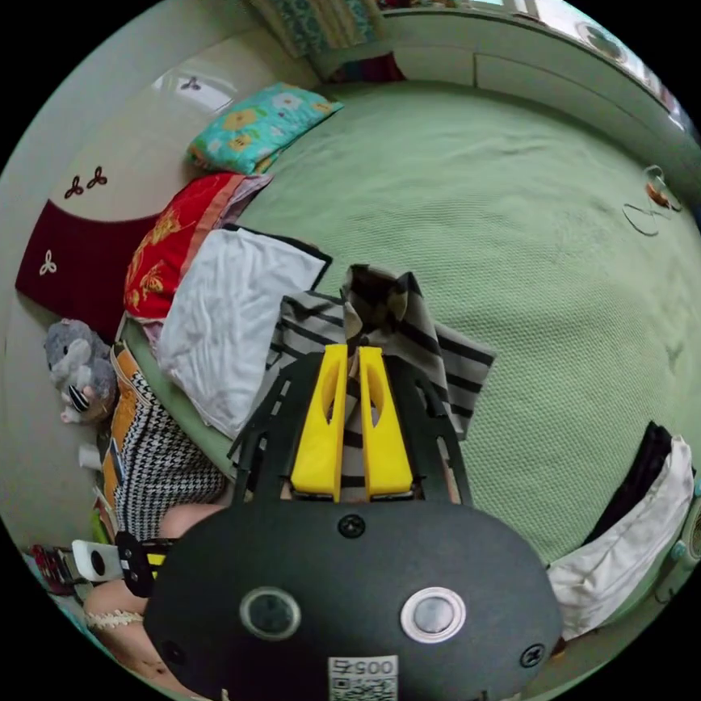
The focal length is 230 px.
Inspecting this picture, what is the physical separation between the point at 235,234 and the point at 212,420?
44.9 cm

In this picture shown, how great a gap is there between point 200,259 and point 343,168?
48.4 centimetres

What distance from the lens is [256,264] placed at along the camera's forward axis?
456 mm

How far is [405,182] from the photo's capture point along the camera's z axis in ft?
1.531

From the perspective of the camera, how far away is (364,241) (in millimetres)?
453

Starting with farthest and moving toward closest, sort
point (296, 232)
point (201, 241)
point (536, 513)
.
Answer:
1. point (201, 241)
2. point (296, 232)
3. point (536, 513)

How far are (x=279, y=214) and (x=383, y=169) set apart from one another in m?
0.326

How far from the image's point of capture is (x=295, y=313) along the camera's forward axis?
415mm

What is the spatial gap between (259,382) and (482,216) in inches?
22.98

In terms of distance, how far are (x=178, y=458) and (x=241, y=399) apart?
2.364ft

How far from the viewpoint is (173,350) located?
1.535ft

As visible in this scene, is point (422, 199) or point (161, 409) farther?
point (161, 409)

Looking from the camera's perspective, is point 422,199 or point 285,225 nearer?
point 422,199

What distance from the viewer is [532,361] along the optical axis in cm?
30.2

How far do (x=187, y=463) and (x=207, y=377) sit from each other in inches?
28.14

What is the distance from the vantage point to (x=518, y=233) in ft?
1.155

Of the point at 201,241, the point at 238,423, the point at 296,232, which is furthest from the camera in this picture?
the point at 201,241

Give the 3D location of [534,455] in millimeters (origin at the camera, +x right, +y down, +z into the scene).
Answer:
(295, 170, 267)

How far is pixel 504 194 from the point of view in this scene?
38.5 centimetres

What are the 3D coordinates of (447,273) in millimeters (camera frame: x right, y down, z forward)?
(179, -143, 381)

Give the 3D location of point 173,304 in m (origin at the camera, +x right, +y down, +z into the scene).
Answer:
(-0.456, -0.117, 0.474)

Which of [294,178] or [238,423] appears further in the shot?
[294,178]

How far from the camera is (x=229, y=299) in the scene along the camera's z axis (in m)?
0.450
